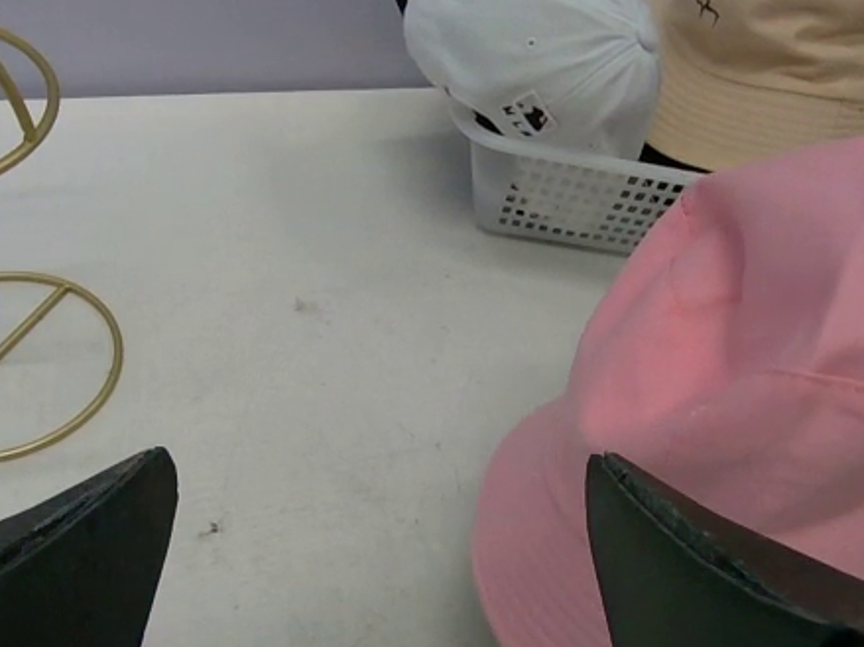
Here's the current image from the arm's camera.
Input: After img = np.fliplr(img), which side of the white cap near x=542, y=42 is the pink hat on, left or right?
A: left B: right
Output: A
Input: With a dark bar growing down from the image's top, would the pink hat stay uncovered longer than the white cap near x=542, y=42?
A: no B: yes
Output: B
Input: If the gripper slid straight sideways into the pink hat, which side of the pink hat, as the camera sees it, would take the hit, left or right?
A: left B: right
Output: A
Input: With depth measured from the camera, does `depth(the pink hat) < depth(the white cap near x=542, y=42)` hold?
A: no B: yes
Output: B
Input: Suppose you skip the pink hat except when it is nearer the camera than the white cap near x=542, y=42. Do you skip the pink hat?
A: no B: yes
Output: A
